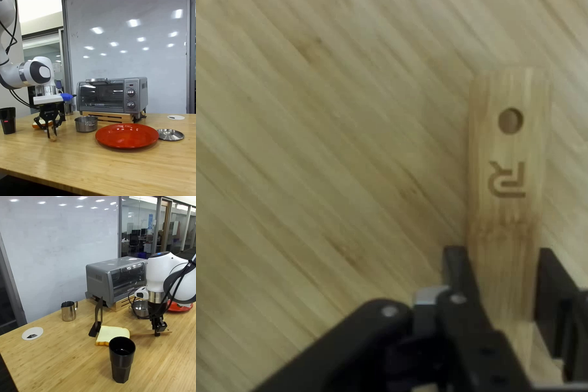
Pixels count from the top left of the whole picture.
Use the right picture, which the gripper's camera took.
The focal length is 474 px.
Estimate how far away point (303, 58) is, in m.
0.159
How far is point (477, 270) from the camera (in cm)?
15.3
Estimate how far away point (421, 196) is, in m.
0.168
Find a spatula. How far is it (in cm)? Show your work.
Pixel: (508, 209)
Endpoints: (467, 215), (540, 217)
Size in pixels = sqrt((540 - 467)^2 + (217 - 215)^2) = 73 px
Real size: about 2.3 cm
Depth = focal length * real size / size in pixels = 474 * 2.3 / 73 = 14.9 cm
